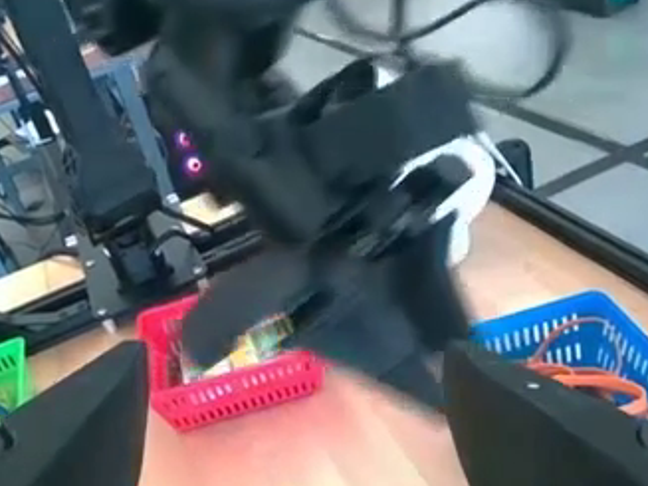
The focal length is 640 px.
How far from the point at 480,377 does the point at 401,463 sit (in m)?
0.383

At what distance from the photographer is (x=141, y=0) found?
27.0cm

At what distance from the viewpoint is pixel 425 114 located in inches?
9.74

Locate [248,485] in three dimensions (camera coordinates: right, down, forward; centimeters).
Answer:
(-5.5, 17.6, 46.0)

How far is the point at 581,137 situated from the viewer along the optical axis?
2.446 metres

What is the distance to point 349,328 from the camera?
26.4 centimetres

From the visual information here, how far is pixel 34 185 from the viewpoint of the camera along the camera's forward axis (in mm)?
2812

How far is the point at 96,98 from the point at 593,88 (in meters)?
2.584

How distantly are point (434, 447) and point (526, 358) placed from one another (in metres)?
0.093

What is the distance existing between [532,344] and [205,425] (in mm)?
258

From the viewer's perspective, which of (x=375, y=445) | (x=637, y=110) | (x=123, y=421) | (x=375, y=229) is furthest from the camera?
(x=637, y=110)

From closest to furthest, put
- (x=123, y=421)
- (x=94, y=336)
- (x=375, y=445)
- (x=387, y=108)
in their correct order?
(x=123, y=421) < (x=387, y=108) < (x=375, y=445) < (x=94, y=336)

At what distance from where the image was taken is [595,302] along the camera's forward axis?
47.3cm

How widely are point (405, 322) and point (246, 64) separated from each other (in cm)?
12.0

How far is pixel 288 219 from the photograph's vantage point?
26.1 centimetres

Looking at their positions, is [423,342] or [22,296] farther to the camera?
[22,296]

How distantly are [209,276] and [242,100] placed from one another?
43.7 centimetres

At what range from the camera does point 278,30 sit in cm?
23.9

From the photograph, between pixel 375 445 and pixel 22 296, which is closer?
pixel 375 445

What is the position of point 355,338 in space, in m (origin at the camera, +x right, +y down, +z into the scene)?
(0.012, 0.039, 0.267)

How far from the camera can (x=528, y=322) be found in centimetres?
47.3

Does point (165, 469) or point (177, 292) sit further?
point (177, 292)

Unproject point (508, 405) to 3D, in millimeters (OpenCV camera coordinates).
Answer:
(24, 22, 88)
